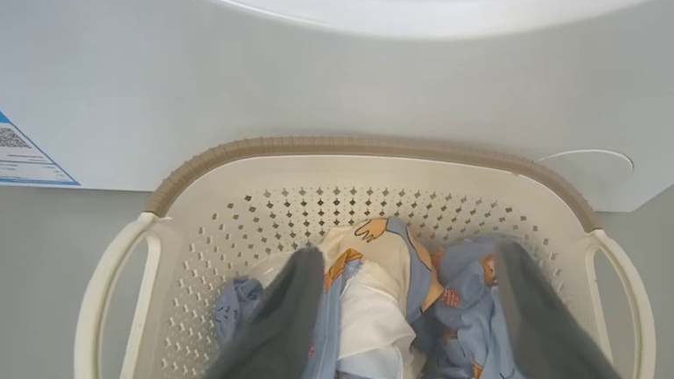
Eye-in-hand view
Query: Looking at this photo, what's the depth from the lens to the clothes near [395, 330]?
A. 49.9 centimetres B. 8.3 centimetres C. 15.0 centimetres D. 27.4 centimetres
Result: D
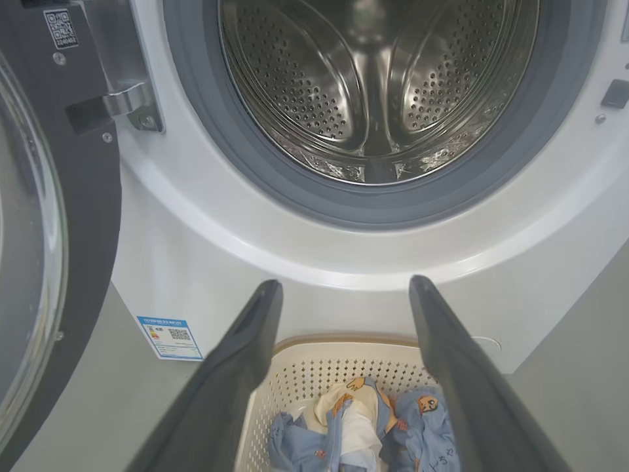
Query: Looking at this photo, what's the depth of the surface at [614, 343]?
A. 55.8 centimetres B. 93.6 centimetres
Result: A
